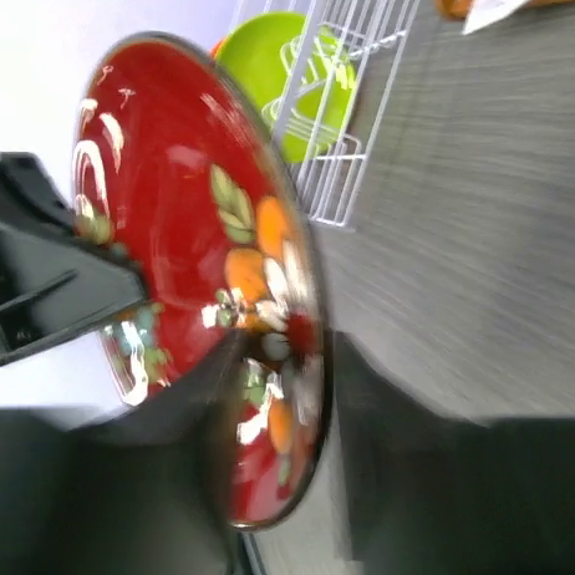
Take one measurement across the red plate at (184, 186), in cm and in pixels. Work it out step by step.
Real span: about 14.6 cm
Edges: (151, 34), (259, 524)
Span in pixels = sqrt((259 - 151)^2 + (524 - 34)^2) = 502 px
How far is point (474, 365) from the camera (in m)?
0.290
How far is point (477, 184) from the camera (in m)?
0.325
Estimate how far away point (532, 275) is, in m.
0.270
